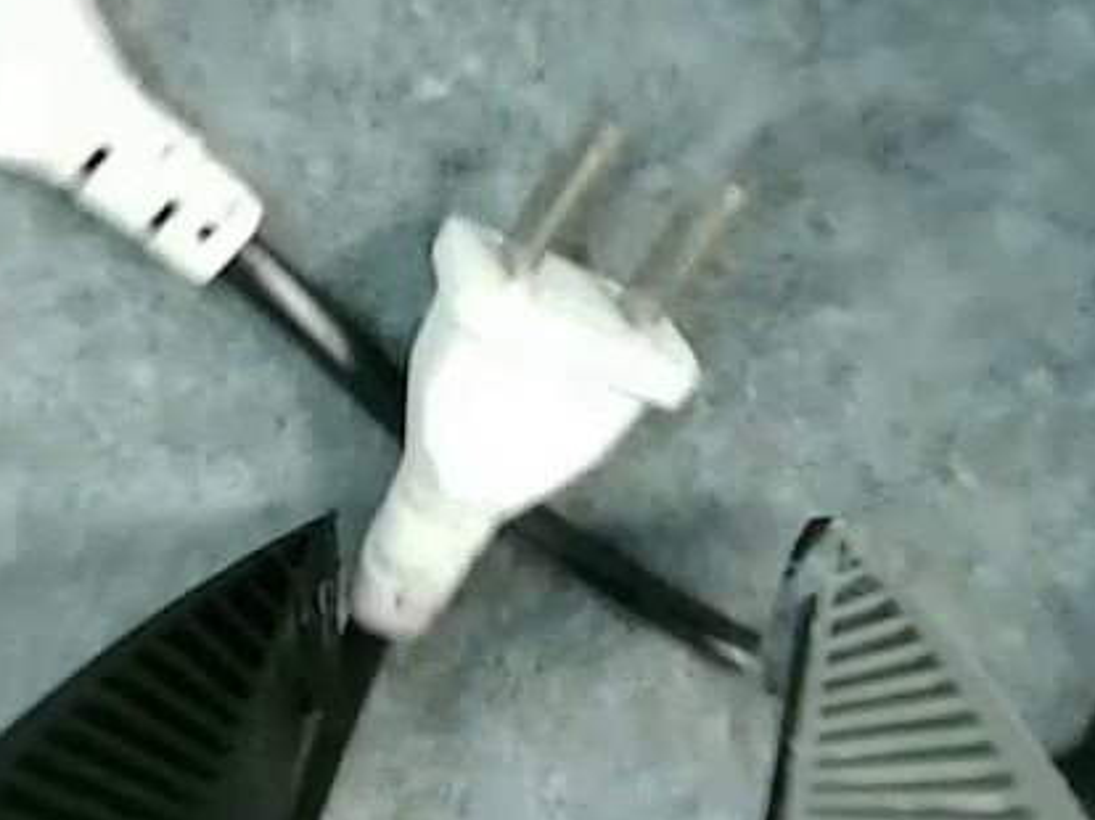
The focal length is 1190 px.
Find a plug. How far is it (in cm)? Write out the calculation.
Position in the image: (540, 361)
Endpoints: (410, 359), (639, 415)
Size in the image = sqrt((639 - 410)^2 + (415 - 359)^2) = 236 px
Actual size: about 2.1 cm
Distance = focal length * actual size / size in the image = 1190 * 2.1 / 236 = 10.6 cm
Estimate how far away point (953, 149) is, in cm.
10.9
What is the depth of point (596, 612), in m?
0.130
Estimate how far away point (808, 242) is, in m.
0.112
